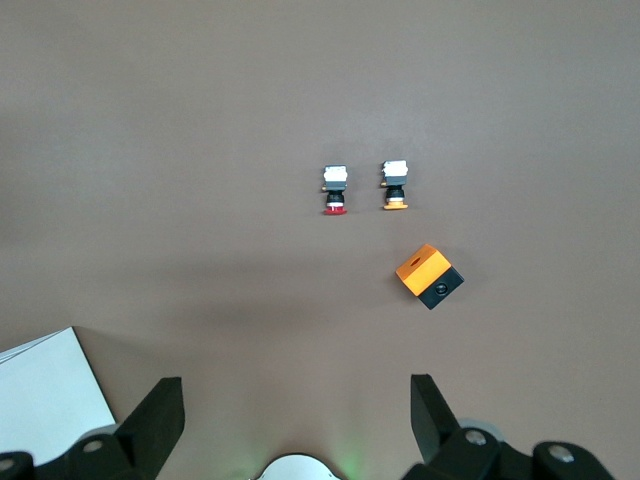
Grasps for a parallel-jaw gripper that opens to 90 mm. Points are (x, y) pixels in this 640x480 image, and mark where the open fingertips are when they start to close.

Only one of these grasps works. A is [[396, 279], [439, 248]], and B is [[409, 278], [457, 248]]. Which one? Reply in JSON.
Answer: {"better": "A", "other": "finger_hits_object"}

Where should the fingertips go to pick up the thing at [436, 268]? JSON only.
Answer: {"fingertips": [[408, 295], [450, 257]]}

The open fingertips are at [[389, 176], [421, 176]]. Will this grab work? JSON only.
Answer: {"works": false, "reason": "finger_hits_object"}

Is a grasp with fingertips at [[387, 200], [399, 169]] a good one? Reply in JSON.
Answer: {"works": false, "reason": "too_narrow"}

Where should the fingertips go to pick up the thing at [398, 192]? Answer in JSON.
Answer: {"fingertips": [[377, 185], [409, 184]]}

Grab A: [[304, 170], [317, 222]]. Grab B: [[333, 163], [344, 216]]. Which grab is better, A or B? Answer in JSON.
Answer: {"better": "B", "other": "misses"}

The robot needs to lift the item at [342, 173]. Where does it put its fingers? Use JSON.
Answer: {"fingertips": [[320, 190], [351, 190]]}

